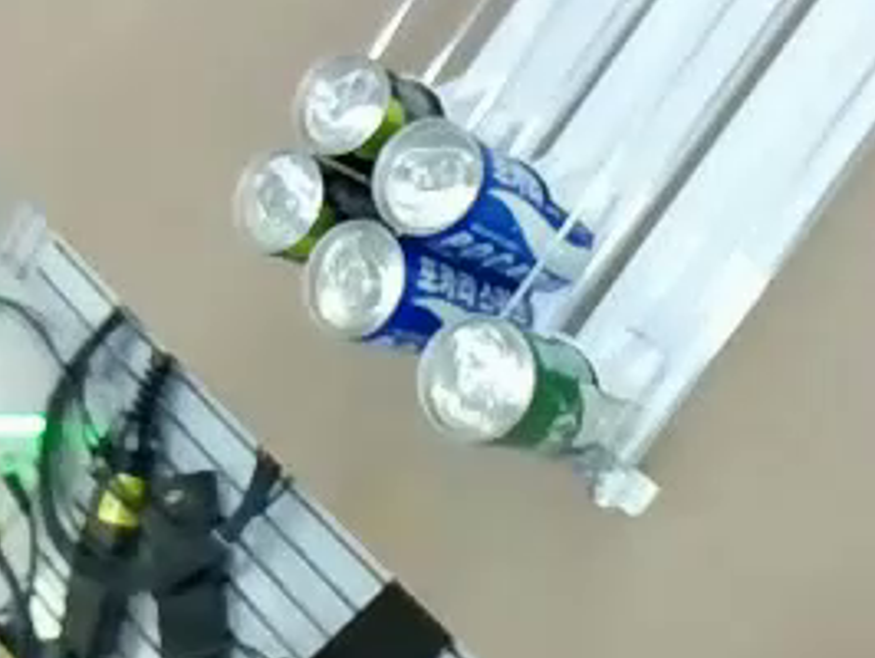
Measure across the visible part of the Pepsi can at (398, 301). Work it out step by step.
Actual size ~ 4.3 cm
Edges: (379, 343), (423, 250)
Size in the image = sqrt((423 - 379)**2 + (343 - 250)**2) = 103 px
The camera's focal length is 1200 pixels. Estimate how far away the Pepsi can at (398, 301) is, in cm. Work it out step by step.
Depth = focal length * actual size / size in the image = 1200 * 4.3 / 103 = 50.1 cm
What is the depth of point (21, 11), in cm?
84.0
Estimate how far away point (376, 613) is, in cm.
80.3
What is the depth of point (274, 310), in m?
0.70
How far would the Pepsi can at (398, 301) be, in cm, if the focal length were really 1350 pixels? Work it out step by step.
Depth = focal length * actual size / size in the image = 1350 * 4.3 / 103 = 56.4 cm
